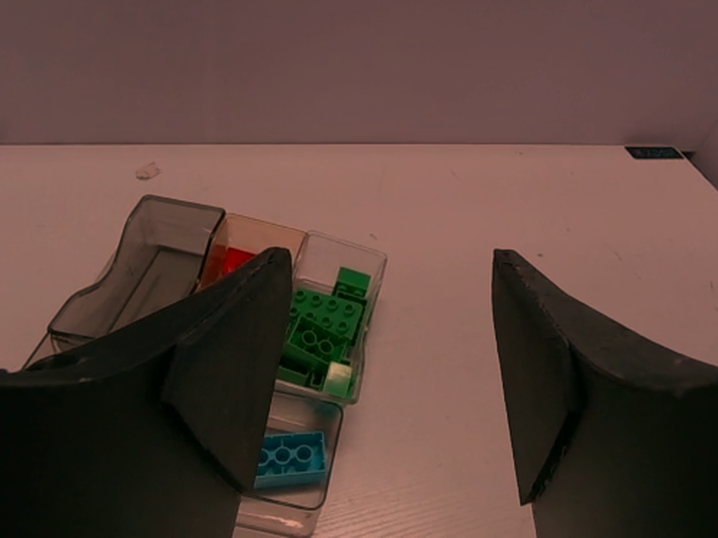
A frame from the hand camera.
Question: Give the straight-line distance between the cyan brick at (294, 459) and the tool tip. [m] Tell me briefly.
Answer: From the end effector fingertips to the cyan brick at (294, 459) it is 0.340 meters.

